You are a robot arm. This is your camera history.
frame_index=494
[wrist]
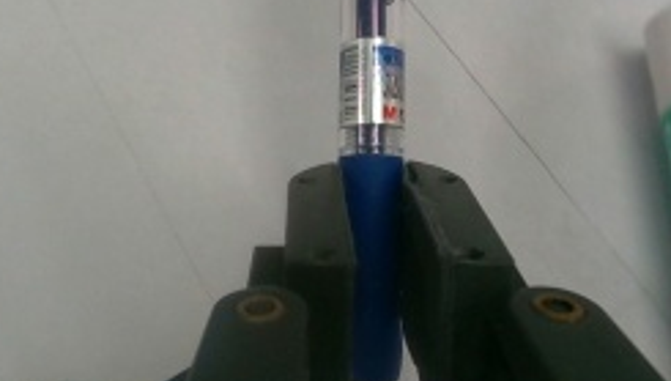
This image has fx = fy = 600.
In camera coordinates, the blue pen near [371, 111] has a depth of 9.0 centimeters.
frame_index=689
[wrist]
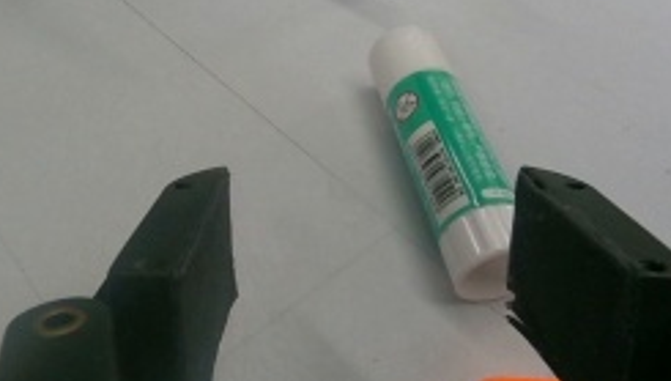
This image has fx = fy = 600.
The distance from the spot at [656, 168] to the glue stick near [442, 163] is 8.6 centimeters.
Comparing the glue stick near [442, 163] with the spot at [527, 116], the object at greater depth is the spot at [527, 116].
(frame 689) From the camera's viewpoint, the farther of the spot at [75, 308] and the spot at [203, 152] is the spot at [203, 152].
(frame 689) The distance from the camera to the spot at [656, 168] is 20.5 centimeters.
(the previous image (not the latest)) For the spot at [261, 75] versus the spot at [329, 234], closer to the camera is the spot at [329, 234].
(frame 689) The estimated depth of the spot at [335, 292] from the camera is 16.8 centimeters.
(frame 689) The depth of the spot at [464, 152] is 17.0 centimeters.
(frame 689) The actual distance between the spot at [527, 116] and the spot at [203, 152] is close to 11.7 centimeters.
